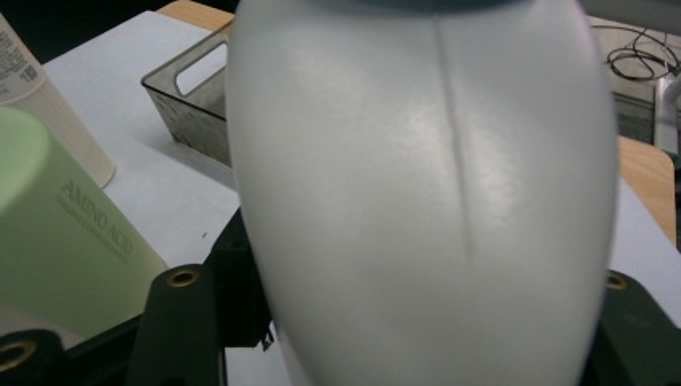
how far away is pixel (x=143, y=225) from the camera in this shot
12.8 inches
how far away is pixel (x=101, y=295) from the camera in this shot
6.8 inches
how far away is pixel (x=21, y=68) from the camera in this shot
10.1 inches
how far away is pixel (x=187, y=148) from the camera in this shot
15.1 inches
how far away is pixel (x=643, y=123) from the camera in this shot
52.5 inches
how far away is pixel (x=625, y=163) from the camera in this shot
15.7 inches
distance camera pixel (x=32, y=206)
5.1 inches
How far does pixel (x=187, y=148) sit from pixel (x=21, y=68)?
5.9 inches
